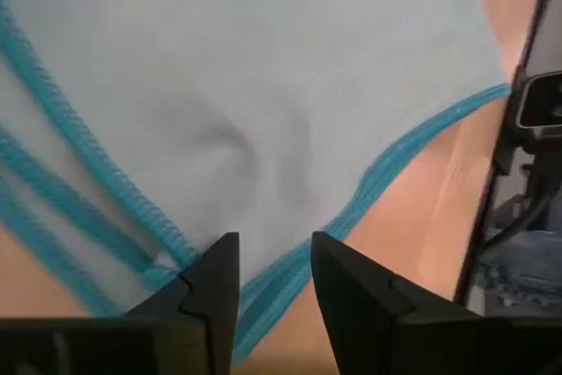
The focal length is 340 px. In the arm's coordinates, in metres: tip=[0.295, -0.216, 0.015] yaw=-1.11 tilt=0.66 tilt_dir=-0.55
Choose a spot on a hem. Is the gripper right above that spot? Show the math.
Hem: pixel (274, 276)
Where the gripper would land: (251, 243)
Gap right in the picture ≈ 0.011 m
Gap up in the picture ≈ -0.013 m
Picture right, in the arm's axes = (cos(yaw), sin(yaw)) = (cos(-1.11), sin(-1.11)) = (0.445, -0.896)
Picture up, in the arm's axes = (-sin(yaw), cos(yaw)) = (0.896, 0.445)
Move = gap right × picture right + gap up × picture up = 0.011 × (0.445, -0.896) + (-0.013) × (0.896, 0.445) = (-0.007, -0.016) m
Goal = tip + move = (0.295, -0.216) + (-0.007, -0.016) = (0.288, -0.232) m
Distance to move = √((-0.007)² + (-0.016)²) = 0.017 m
Lined up (within 0.02 m)? 0.017 < 0.02, so yes
